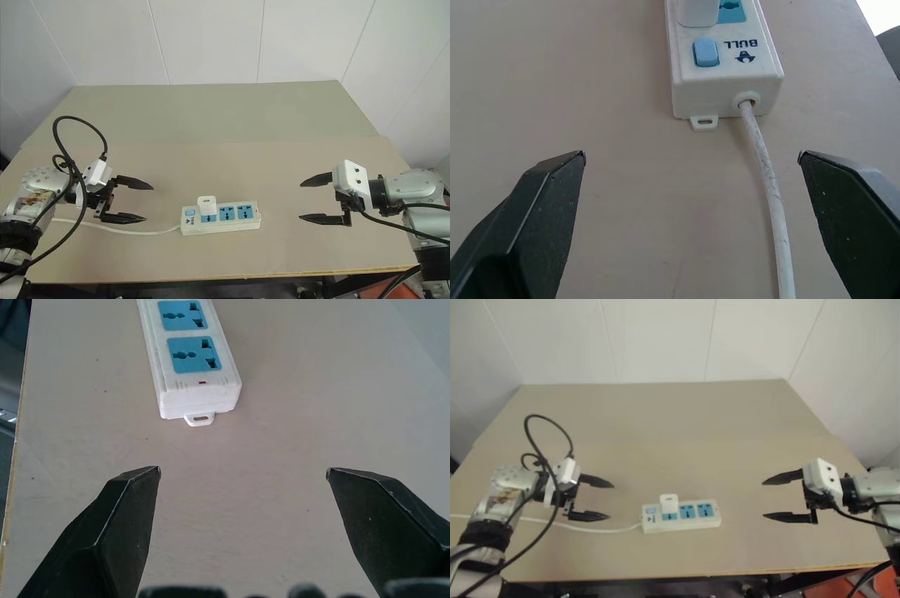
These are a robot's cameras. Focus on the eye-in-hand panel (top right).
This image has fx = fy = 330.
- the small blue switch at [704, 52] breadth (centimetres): 1.2
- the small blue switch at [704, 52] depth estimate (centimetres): 16.8
